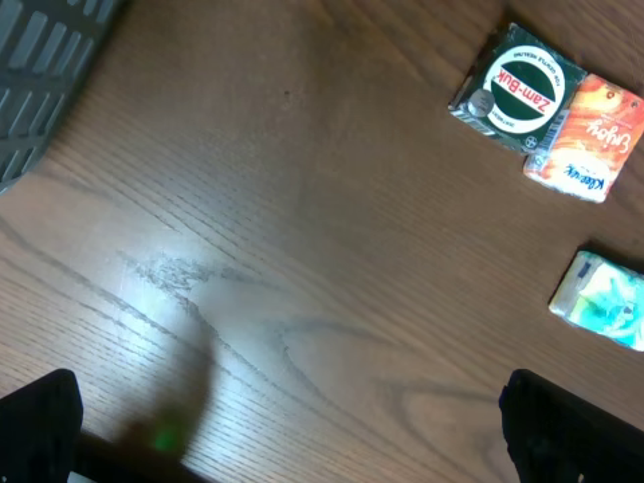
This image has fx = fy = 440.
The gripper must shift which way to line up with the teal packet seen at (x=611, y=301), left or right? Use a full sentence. Aligning the TCP with the teal packet seen at (x=611, y=301) requires a shift to the right.
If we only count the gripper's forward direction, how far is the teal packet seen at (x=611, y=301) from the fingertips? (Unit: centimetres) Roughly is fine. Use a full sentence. The gripper's remaining advance to be level with the teal packet seen at (x=611, y=301) is 20 cm.
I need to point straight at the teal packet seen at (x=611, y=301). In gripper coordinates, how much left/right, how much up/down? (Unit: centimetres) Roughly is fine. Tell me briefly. Shift 24 cm right and 11 cm down.
